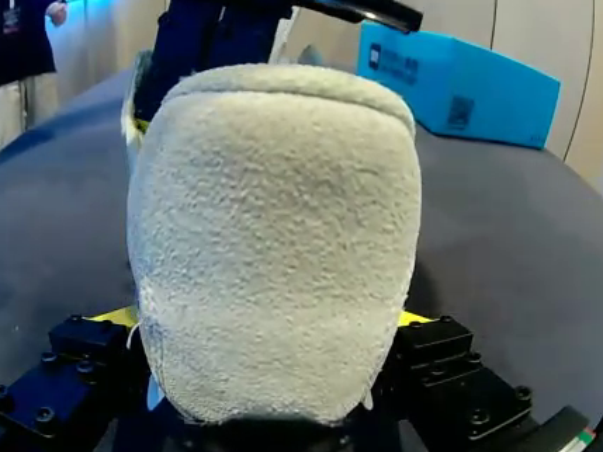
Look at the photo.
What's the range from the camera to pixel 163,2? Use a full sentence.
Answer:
From the viewpoint of this photo, pixel 163,2 is 1323 millimeters away.
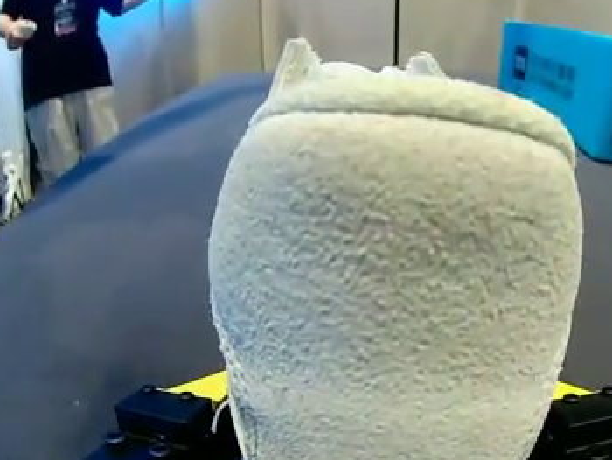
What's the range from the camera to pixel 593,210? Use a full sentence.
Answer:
From the viewpoint of this photo, pixel 593,210 is 224 millimeters away.
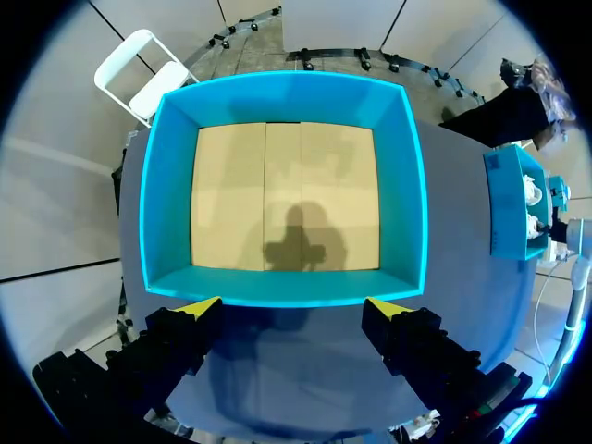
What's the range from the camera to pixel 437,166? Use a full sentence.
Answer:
From the viewpoint of this photo, pixel 437,166 is 346 millimeters away.
